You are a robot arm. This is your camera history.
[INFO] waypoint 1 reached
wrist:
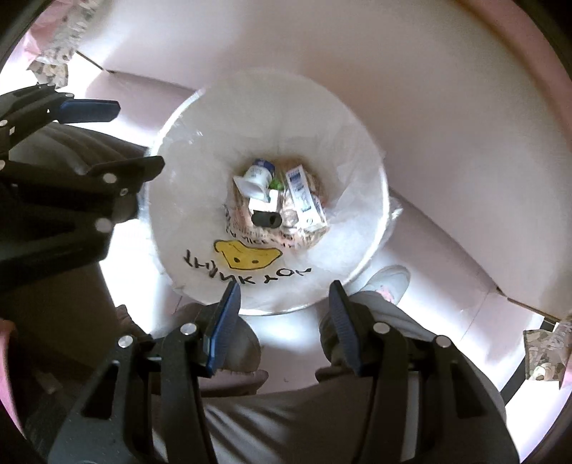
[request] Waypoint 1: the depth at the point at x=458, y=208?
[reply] approx. 29.5 cm
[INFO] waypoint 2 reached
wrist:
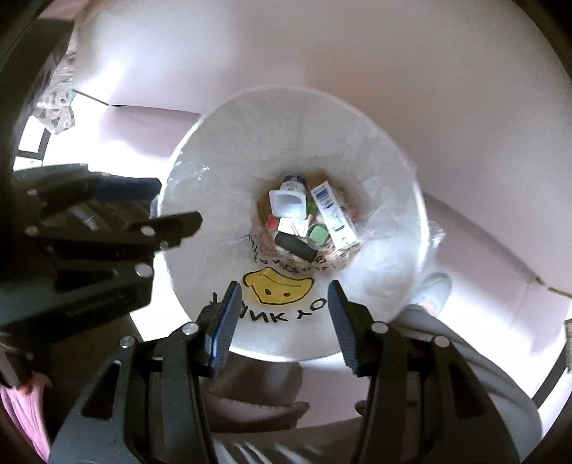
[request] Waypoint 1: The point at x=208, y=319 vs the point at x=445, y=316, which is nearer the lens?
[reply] the point at x=208, y=319
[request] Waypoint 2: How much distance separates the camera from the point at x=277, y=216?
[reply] approx. 41.2 cm
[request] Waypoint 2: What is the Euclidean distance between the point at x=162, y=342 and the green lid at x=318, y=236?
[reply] approx. 35.1 cm
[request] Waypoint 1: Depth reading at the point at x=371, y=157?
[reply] approx. 18.6 cm
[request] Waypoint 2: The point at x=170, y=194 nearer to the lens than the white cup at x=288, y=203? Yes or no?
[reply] yes
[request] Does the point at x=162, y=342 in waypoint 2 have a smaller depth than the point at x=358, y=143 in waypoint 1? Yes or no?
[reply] yes
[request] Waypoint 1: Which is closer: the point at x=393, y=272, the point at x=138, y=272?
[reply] the point at x=393, y=272
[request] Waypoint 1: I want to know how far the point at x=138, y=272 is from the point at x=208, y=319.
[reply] approx. 58.6 cm
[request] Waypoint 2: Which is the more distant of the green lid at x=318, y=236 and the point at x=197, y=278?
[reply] the green lid at x=318, y=236
